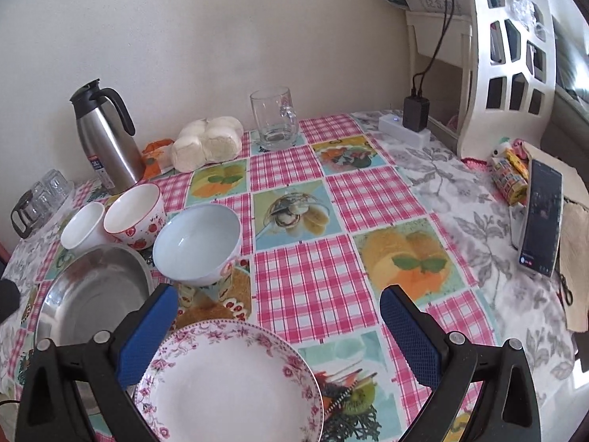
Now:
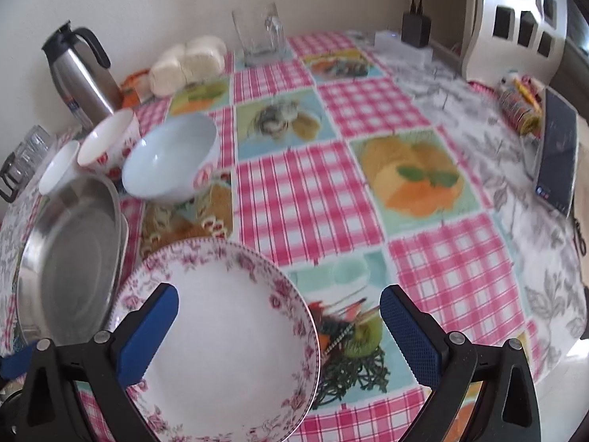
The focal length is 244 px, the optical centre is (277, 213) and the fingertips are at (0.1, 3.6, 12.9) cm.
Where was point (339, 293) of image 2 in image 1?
[340, 365]
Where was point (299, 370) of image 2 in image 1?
[306, 424]
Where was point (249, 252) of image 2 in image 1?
[268, 333]
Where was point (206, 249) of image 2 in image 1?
[230, 328]
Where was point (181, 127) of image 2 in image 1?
[205, 215]
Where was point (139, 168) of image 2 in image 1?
[167, 249]
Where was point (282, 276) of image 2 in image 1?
[294, 353]
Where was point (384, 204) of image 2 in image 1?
[380, 291]
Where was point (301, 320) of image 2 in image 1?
[309, 387]
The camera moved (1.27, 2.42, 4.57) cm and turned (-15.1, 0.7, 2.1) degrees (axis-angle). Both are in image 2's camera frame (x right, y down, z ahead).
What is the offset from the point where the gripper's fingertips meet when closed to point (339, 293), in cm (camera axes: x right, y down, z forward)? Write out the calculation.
Match in image 1: (340, 365)
Lens distortion: too large to triangulate
Estimated depth: about 17.7 cm
Right of the camera: about 4.8 cm
Down from the camera: about 6.2 cm
Offset = (right, down, depth) - fingertips = (4.8, 6.2, 17.7) - (0.1, 3.6, 12.9) = (4.7, 2.6, 4.8) cm
Is that point where the fingertips would close? no
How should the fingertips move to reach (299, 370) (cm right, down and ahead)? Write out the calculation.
Match in image 1: (306, 424)
Lens distortion: too large to triangulate
Estimated depth: about 14.0 cm
Right of the camera: about 1.5 cm
Down from the camera: about 10.6 cm
Offset = (right, down, depth) - fingertips = (1.5, 10.6, 14.0) - (0.1, 3.6, 12.9) = (1.4, 7.0, 1.1) cm
Is that point where the fingertips would close? no
